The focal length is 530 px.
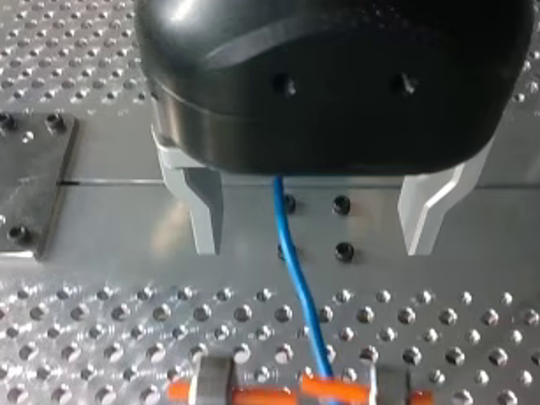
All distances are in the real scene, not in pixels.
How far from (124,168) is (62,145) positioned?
40mm

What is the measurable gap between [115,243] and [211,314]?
0.067 metres

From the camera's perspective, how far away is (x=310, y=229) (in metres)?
0.288

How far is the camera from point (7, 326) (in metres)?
0.260

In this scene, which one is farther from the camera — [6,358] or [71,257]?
[71,257]

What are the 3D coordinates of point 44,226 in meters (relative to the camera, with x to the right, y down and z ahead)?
(-0.121, 0.013, 0.288)

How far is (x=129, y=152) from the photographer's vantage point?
321 millimetres

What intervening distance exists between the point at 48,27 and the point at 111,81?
77 mm

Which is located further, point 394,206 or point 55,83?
point 55,83

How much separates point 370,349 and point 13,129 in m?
0.243

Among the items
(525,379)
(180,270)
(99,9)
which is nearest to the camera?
(525,379)

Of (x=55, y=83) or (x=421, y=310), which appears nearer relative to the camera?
(x=421, y=310)

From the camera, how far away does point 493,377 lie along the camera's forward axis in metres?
0.243

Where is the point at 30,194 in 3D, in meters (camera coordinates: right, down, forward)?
(-0.133, -0.004, 0.298)

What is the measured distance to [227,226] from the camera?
0.290 meters

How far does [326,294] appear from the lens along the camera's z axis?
26.7 centimetres

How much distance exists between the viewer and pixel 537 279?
10.66 inches

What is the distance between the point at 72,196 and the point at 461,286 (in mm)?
215

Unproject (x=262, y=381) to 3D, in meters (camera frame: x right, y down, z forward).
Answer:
(-0.003, 0.082, 0.243)

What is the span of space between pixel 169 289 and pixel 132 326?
0.082ft

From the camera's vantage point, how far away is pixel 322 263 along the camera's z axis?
0.277 meters

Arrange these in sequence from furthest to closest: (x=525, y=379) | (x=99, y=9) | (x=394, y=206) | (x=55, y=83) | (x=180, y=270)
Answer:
(x=99, y=9) → (x=55, y=83) → (x=394, y=206) → (x=180, y=270) → (x=525, y=379)

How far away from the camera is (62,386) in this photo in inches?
9.59
